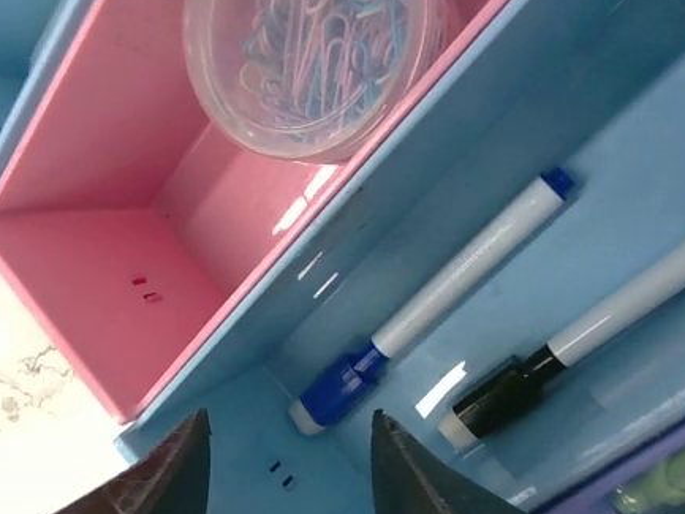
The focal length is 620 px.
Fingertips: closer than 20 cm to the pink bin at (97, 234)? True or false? true
